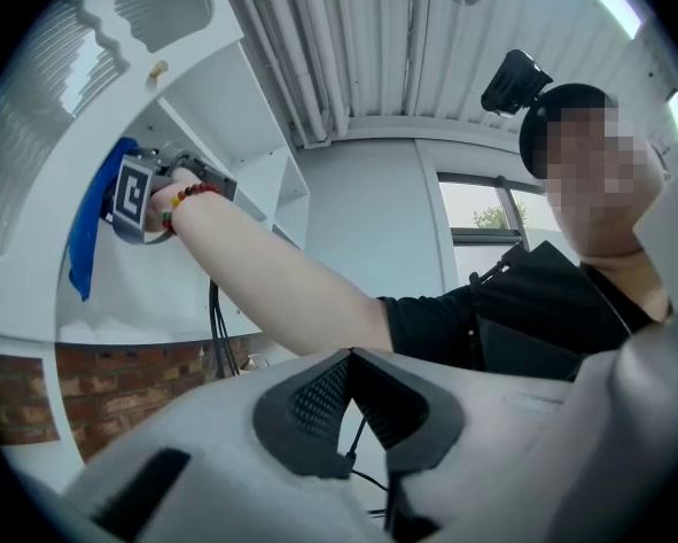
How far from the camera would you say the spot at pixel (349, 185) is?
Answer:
approximately 1202 millimetres
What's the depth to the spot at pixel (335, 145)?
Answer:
approximately 1335 millimetres
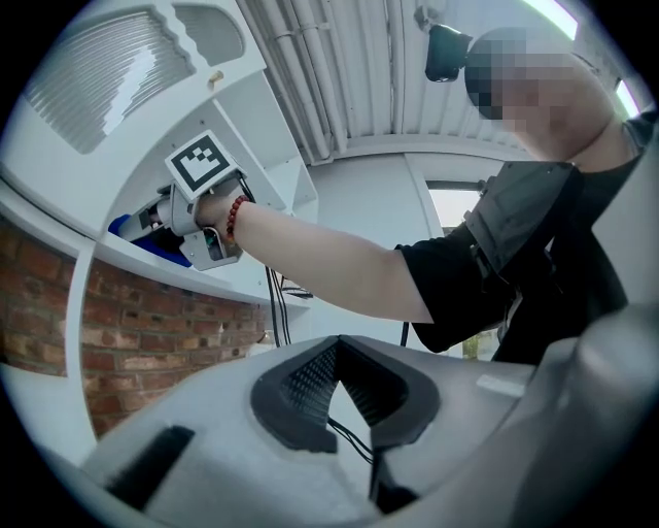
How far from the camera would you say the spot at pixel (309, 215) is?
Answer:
approximately 866 millimetres
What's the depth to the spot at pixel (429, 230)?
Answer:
approximately 1025 millimetres
